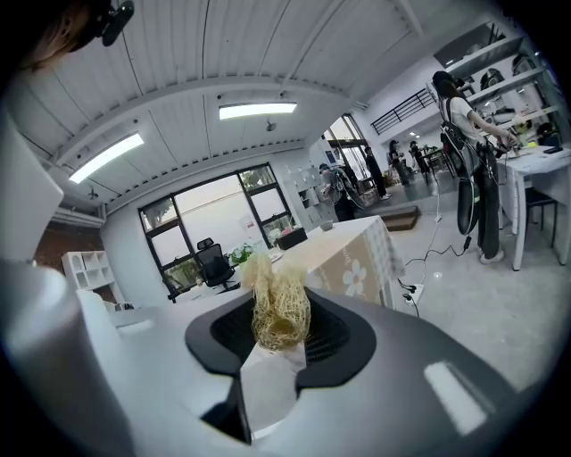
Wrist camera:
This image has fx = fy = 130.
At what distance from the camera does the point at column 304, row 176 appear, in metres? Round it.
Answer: It's roughly 3.2 metres from the lens.
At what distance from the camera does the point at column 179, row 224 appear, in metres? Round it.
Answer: It's roughly 2.7 metres from the lens.
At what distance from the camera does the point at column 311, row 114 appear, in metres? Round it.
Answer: It's roughly 2.6 metres from the lens.
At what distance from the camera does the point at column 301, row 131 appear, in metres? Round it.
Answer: It's roughly 3.3 metres from the lens.
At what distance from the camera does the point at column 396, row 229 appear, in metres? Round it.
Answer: It's roughly 2.0 metres from the lens.
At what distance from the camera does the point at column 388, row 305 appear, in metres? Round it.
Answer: It's roughly 0.8 metres from the lens.
